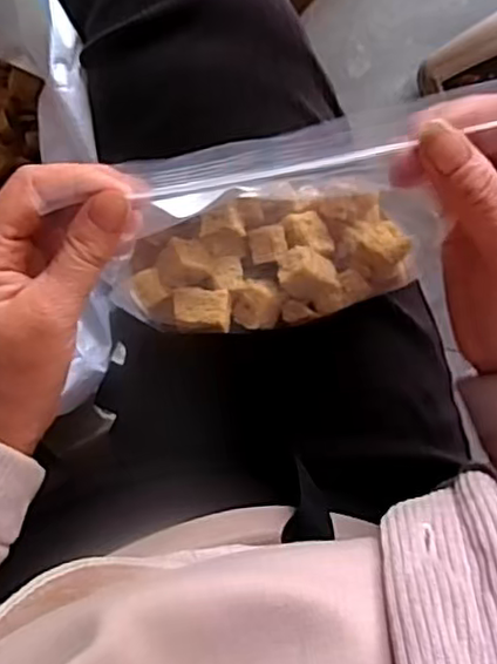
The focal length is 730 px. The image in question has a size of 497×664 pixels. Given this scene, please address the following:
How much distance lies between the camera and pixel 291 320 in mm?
378

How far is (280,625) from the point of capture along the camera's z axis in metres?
0.221

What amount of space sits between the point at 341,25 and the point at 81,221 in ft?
1.686

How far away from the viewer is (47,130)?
483 millimetres

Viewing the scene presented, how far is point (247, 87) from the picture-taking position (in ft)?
1.342

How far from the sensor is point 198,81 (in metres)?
0.410

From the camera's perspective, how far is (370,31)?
724 mm

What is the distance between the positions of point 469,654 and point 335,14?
0.643 m

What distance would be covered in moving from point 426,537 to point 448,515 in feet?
0.068

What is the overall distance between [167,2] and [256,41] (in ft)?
0.196

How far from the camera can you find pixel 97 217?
11.75 inches

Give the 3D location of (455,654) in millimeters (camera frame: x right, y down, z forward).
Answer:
(54, 87, 208)

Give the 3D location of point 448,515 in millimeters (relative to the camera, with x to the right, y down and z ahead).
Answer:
(70, 66, 276)

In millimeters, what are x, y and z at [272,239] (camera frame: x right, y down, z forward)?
(10, -47, 373)

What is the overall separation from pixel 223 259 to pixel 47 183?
103 millimetres

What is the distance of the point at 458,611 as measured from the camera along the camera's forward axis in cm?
22.4

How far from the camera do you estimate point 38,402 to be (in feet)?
0.992
